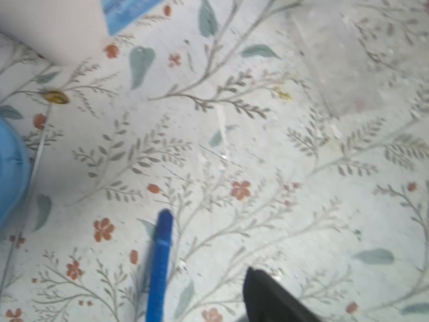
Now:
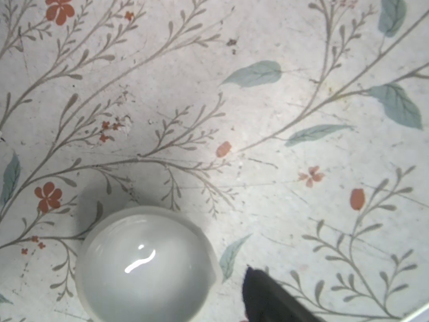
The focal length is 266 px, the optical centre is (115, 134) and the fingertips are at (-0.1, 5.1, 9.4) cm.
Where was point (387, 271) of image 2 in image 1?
out of view
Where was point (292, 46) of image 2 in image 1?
[401, 242]
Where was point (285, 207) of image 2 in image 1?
out of view
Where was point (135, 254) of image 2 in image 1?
out of view
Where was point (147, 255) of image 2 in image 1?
out of view
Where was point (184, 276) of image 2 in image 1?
out of view
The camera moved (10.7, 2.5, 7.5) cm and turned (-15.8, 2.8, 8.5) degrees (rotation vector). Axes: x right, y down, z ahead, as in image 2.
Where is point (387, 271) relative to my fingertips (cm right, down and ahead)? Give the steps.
In image 1: out of view, so can't triangulate
Depth ≈ 13.8 cm
Right of the camera ≈ 14.2 cm
Down from the camera ≈ 6.7 cm
Offset = (right, down, depth) - fingertips = (14.2, 6.7, 13.8) - (-0.1, 5.1, 9.4) = (14.3, 1.6, 4.4) cm
Would the fingertips close on that exact spot? no
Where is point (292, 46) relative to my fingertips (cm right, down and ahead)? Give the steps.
In image 1: (401, 242)
Lens distortion: small, but non-square pixels can throw off triangulation
Depth ≈ 12.0 cm
Right of the camera ≈ 8.0 cm
Down from the camera ≈ -3.7 cm
Offset = (right, down, depth) - fingertips = (8.0, -3.7, 12.0) - (-0.1, 5.1, 9.4) = (8.1, -8.8, 2.6) cm
Would the fingertips close on that exact spot? no
